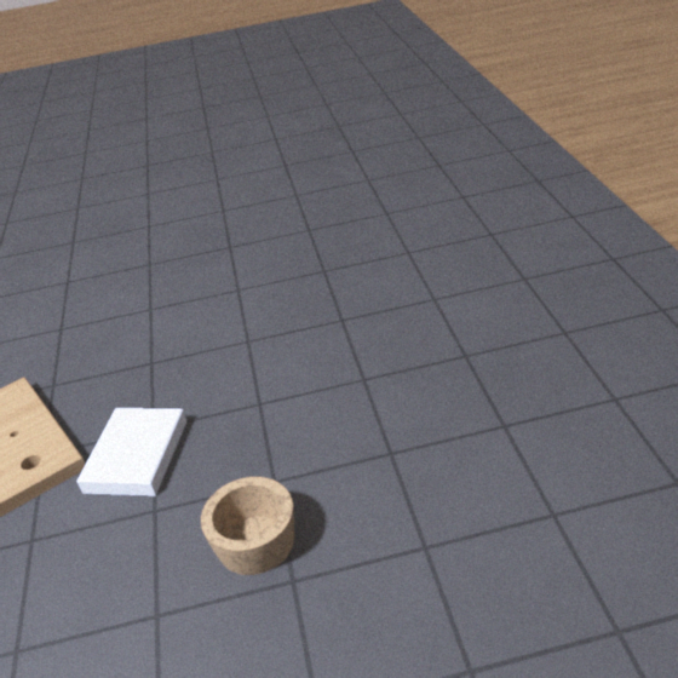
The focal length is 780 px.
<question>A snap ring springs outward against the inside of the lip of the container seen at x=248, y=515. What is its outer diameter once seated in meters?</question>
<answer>0.03 m</answer>
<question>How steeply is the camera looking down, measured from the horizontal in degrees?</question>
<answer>37 degrees</answer>
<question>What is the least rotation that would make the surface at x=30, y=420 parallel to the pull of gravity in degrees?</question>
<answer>90 degrees</answer>
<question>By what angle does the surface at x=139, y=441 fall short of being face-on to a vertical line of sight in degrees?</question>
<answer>0 degrees</answer>
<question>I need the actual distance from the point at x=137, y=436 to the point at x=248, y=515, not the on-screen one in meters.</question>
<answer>0.08 m</answer>
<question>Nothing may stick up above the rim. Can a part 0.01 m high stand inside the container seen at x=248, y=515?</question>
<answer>Yes</answer>
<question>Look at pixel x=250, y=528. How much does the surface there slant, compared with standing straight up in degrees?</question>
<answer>90 degrees</answer>
